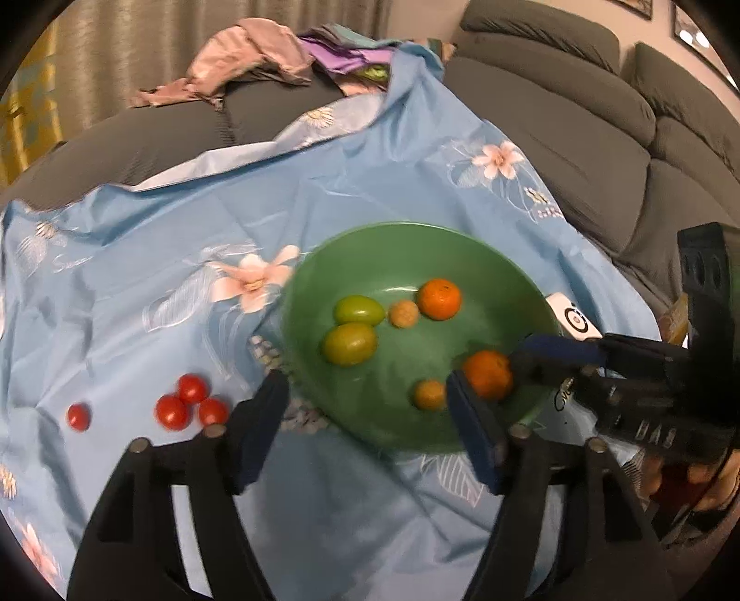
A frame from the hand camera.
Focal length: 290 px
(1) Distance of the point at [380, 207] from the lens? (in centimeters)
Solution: It's roughly 42.1 centimeters from the lens.
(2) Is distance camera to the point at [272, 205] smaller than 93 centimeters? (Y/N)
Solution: Y
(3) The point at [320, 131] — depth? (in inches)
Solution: 18.9 inches, roughly.
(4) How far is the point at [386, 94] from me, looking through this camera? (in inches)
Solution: I'd say 18.5 inches.
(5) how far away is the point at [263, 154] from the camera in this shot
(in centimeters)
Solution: Maybe 44.4 centimeters.
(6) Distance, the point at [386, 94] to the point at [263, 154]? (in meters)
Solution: About 0.281 meters, straight-line.
